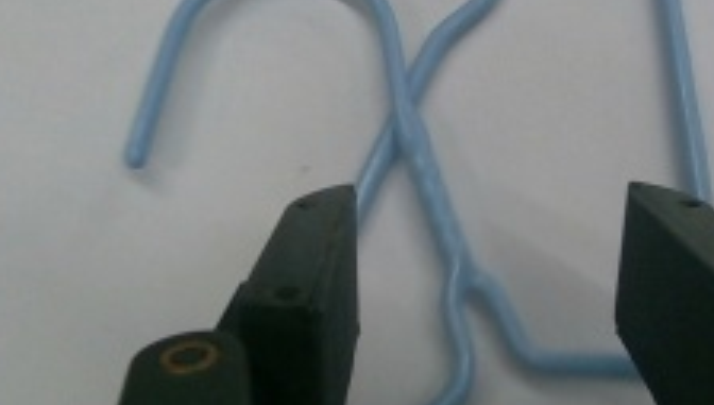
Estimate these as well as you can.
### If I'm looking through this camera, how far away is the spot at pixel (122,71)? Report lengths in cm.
15.6 centimeters, roughly.

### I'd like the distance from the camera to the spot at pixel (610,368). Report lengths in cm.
The depth is 12.3 centimeters.

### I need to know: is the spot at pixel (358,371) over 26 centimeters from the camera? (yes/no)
no

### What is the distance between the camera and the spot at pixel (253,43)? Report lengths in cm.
15.4 centimeters or so.

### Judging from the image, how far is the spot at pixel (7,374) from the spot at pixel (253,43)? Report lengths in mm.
Looks like 82 millimeters.

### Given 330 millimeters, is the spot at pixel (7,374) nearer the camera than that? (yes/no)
yes

